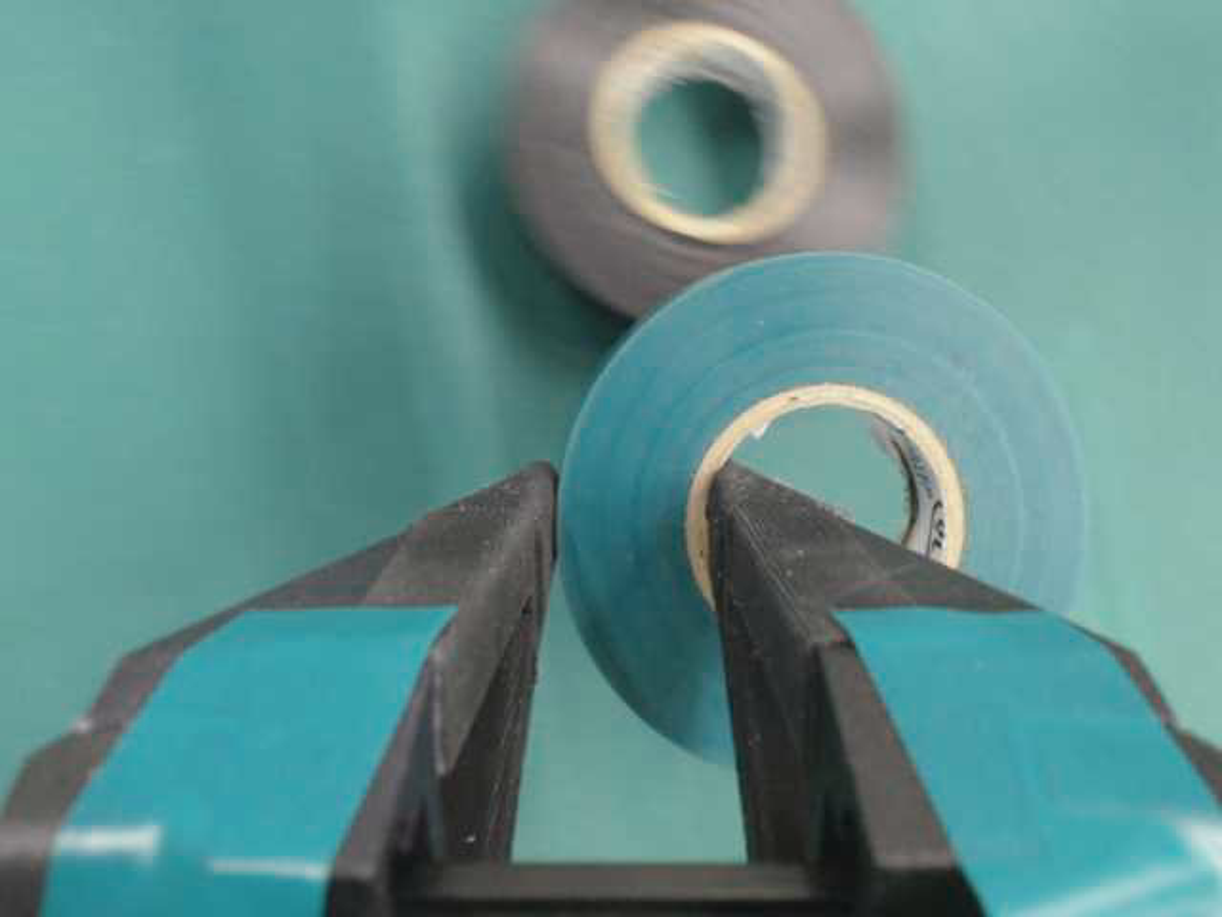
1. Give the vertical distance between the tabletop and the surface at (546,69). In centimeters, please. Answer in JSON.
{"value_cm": 1.8}
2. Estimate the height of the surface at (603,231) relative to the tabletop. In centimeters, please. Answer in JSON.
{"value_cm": 1.8}
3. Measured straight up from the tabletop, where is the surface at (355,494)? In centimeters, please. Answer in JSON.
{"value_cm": 0.0}
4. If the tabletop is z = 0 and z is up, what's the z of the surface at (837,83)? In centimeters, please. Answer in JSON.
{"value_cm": 1.8}
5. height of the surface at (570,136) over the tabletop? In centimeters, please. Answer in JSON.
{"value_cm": 1.8}
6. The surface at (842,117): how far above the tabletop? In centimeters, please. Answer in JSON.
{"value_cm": 1.8}
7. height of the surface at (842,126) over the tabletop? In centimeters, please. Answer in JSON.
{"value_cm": 1.8}
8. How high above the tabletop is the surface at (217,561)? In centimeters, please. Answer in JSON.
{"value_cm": 0.0}
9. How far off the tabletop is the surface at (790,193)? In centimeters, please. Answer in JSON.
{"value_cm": 1.8}
